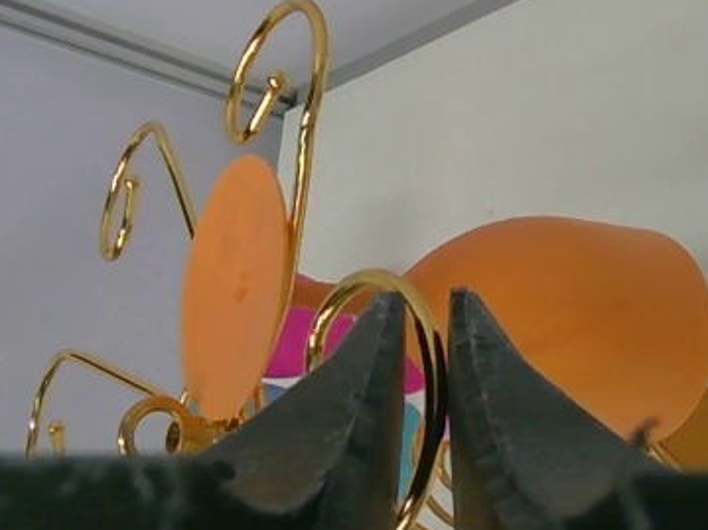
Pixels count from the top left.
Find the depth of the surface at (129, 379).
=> 33.9 inches or so.
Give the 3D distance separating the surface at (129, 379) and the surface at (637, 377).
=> approx 26.2 inches
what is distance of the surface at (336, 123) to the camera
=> The camera is 34.8 inches from the surface at (336, 123).
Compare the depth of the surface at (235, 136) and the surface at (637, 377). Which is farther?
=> The surface at (235, 136), I'd say.
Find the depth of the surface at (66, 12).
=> It's roughly 33.6 inches from the lens.
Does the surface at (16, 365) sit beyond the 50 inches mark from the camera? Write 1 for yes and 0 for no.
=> 0
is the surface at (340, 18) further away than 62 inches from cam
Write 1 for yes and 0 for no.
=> 0
